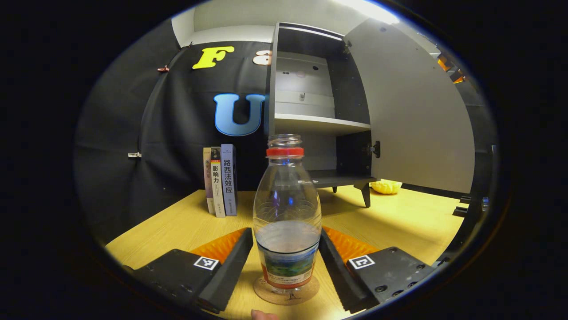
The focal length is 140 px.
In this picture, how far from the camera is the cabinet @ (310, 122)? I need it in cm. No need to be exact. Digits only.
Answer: 40
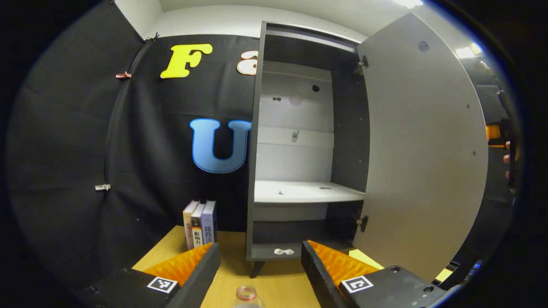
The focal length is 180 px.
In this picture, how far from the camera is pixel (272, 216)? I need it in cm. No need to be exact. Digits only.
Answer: 71
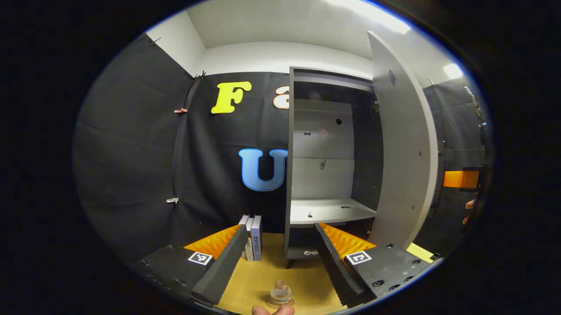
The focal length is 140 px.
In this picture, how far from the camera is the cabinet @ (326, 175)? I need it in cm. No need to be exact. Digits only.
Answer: 72
